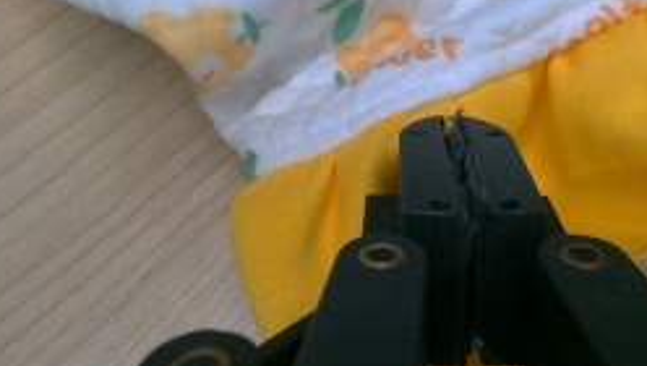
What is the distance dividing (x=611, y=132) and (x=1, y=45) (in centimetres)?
15.3

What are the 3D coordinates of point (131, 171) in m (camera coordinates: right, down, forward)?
(-0.045, -0.003, 0.142)

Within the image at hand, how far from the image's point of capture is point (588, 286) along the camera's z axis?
0.063 metres

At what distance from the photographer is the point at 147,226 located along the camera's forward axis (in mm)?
137

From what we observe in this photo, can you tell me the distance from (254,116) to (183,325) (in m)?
0.047

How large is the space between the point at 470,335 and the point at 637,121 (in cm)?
5.1

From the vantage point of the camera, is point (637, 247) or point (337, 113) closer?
point (637, 247)

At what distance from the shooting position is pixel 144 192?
0.459ft

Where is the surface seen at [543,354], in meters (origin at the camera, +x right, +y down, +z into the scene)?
(0.028, 0.022, 0.071)

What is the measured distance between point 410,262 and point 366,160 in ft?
0.125

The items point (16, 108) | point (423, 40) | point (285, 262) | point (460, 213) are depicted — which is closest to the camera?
point (460, 213)

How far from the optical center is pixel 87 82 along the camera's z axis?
152 mm

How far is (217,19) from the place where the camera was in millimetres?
107

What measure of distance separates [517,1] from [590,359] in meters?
0.089

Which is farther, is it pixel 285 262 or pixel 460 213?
pixel 285 262

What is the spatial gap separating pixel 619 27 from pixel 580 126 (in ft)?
0.088

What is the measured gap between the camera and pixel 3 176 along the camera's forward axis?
145 mm

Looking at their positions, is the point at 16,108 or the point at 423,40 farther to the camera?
the point at 16,108

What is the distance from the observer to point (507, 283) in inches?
2.98

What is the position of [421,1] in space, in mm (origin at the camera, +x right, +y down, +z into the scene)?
(23, -43, 128)

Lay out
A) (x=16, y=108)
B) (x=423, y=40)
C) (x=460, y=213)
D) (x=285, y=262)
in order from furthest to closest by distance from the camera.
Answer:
(x=16, y=108), (x=423, y=40), (x=285, y=262), (x=460, y=213)

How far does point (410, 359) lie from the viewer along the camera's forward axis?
0.183ft

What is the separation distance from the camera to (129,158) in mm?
143
